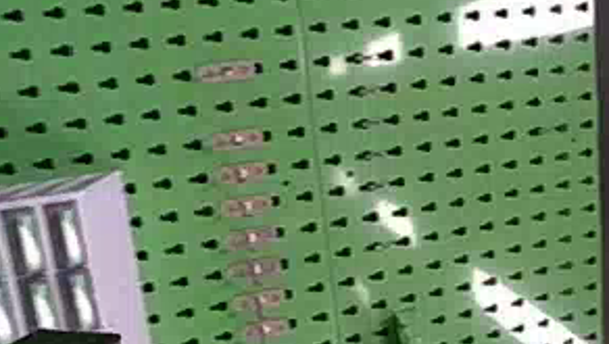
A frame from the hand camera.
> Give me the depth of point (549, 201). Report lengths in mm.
740 mm
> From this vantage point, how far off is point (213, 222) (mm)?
678 mm
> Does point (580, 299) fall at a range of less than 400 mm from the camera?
nope
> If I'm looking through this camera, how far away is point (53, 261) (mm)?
508 mm
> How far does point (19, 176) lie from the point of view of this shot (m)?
0.635 m
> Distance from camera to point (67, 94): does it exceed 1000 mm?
nope
